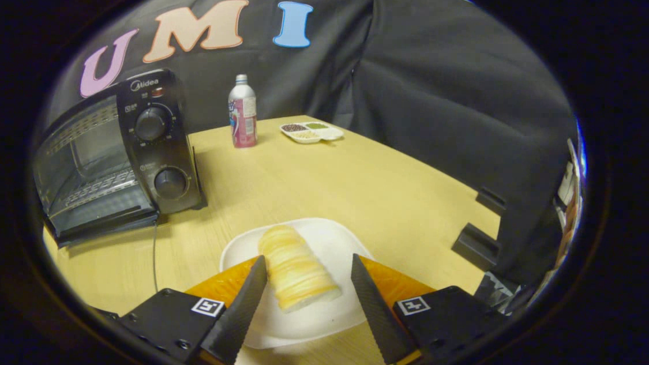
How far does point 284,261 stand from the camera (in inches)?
5.72

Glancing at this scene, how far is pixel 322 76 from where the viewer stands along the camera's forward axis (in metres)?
0.724

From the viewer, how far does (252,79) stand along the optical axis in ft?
1.848

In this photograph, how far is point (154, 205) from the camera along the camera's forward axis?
15.5 centimetres

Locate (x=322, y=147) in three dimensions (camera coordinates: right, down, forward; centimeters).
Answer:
(-0.5, -9.5, 43.6)

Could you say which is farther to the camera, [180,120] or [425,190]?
[425,190]

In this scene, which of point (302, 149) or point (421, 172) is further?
point (302, 149)

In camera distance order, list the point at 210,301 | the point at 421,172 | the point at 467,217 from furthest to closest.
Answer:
the point at 421,172, the point at 467,217, the point at 210,301

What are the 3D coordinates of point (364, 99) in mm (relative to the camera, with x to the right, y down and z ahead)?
(203, -465, 828)

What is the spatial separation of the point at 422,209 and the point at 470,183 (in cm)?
58.8

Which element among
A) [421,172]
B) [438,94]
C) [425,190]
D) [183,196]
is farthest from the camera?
[438,94]

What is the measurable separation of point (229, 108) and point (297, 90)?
16.59 inches

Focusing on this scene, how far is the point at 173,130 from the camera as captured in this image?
0.444 feet

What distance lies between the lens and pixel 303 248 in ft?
0.542

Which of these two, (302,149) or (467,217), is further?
(302,149)

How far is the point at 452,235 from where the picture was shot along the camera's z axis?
218 millimetres

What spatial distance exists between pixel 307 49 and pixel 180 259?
861mm

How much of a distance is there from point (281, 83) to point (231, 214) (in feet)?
2.114

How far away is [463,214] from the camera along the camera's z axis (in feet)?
0.842

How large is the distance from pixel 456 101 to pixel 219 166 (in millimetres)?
832

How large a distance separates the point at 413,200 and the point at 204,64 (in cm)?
74.8

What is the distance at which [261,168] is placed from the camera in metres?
0.336

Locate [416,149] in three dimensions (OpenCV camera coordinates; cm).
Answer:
(41.0, -16.7, 75.7)
